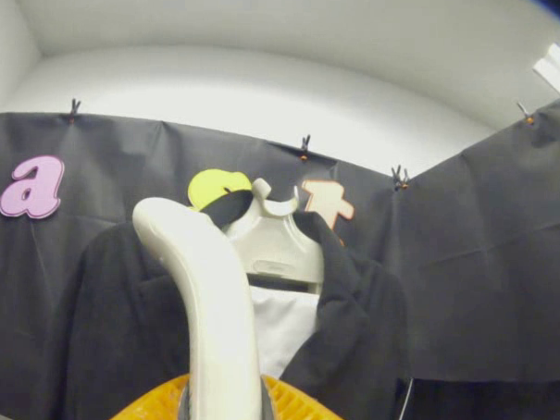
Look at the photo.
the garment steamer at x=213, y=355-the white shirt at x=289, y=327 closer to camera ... the garment steamer
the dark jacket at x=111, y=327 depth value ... 20.0 cm
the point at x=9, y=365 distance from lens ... 37.5 cm
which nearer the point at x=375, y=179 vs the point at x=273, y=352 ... the point at x=273, y=352
